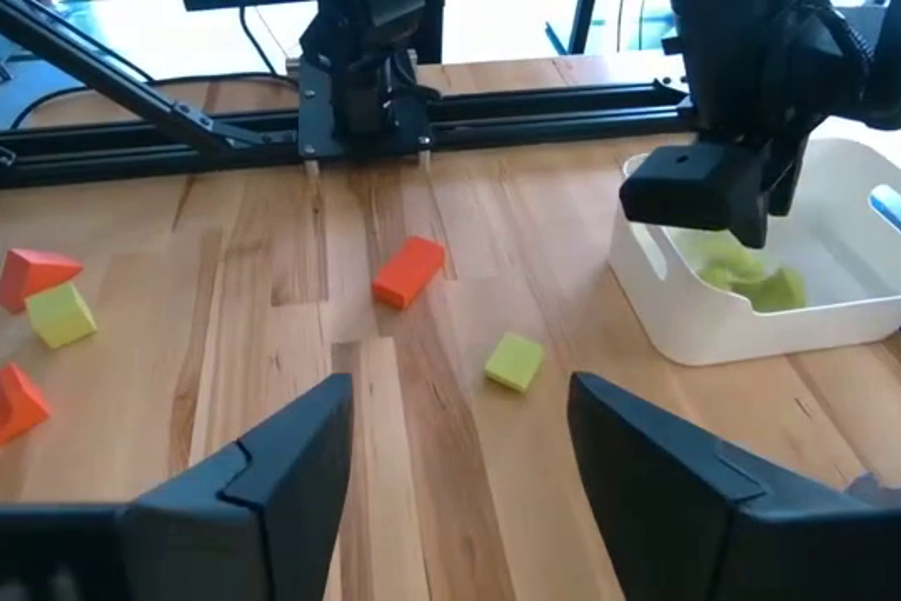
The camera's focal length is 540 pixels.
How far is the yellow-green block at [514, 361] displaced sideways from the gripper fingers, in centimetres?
Right by 5.3cm.

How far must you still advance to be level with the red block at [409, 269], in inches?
About 11.9in.

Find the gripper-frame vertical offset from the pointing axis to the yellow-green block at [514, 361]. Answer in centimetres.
Down by 10.5cm.

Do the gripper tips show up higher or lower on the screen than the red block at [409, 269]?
Lower.

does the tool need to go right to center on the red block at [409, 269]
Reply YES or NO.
NO.

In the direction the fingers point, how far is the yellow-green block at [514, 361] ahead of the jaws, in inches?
About 8.8in.

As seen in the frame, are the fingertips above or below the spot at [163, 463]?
Above.

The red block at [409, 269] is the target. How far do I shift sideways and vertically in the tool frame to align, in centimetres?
Left by 1.6cm; down by 6.7cm.

